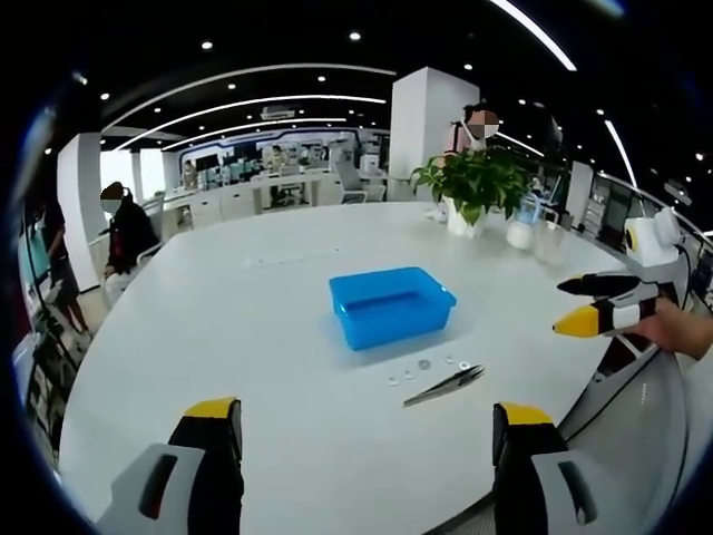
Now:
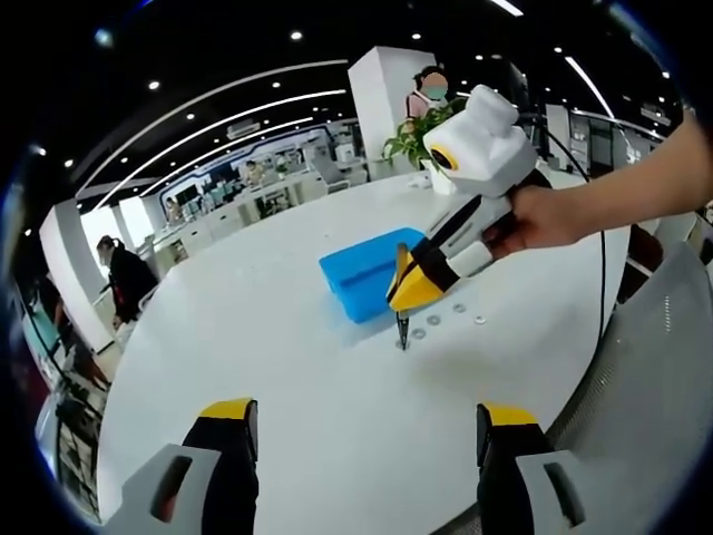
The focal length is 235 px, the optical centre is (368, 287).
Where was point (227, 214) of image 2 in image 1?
[241, 193]
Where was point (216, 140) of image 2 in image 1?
[249, 117]
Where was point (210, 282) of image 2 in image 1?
[212, 264]
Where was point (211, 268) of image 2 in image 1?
[216, 248]
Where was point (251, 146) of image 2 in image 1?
[280, 131]
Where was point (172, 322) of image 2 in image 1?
[167, 294]
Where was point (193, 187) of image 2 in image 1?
[214, 156]
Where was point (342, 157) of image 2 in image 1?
[365, 167]
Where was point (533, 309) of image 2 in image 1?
[515, 372]
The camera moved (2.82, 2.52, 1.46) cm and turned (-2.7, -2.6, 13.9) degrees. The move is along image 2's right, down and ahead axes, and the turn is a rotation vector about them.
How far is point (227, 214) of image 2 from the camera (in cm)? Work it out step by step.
In image 1: (241, 193)
Lens distortion: too large to triangulate
Depth by eye ≈ 205.7 cm
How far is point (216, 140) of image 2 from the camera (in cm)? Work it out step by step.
In image 1: (249, 117)
Lens distortion: too large to triangulate
Depth by eye ≈ 331.3 cm
